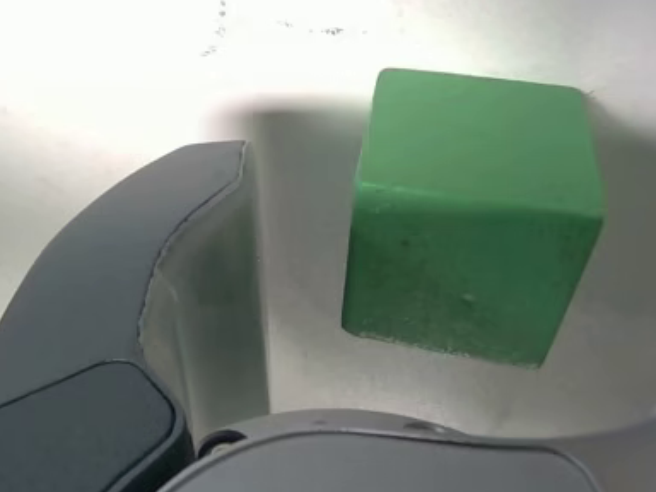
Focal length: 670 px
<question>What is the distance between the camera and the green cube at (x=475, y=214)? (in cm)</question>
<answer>The depth is 10.7 cm.</answer>
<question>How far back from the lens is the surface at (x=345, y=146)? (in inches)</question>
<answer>Around 6.1 in.</answer>
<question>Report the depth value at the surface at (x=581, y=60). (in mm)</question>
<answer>About 132 mm from the camera.</answer>
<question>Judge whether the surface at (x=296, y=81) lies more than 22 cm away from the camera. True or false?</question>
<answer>False.</answer>
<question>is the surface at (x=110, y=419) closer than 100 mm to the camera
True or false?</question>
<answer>True.</answer>
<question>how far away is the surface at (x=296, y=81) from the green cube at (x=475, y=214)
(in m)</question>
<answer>Close to 0.057 m.</answer>
